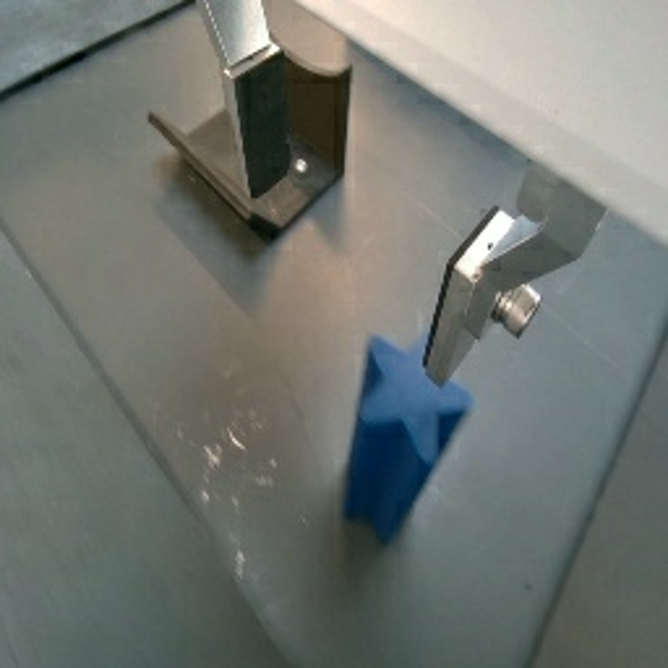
From the viewpoint of this photo, point (x=116, y=405) is 24.0 centimeters away.
The image puts point (x=298, y=314) at a depth of 29.0 centimeters.
In the real scene, point (x=463, y=69) and point (x=379, y=189) are separated by 28.1 centimeters, point to point.
The camera sees point (x=254, y=379) at a depth of 26.7 centimeters.
Point (x=463, y=69) appears at a camera distance of 7.2 centimeters.
Point (x=538, y=624) sits 21.3 centimeters from the camera.
The depth at point (x=113, y=324) is 28.0 centimeters.
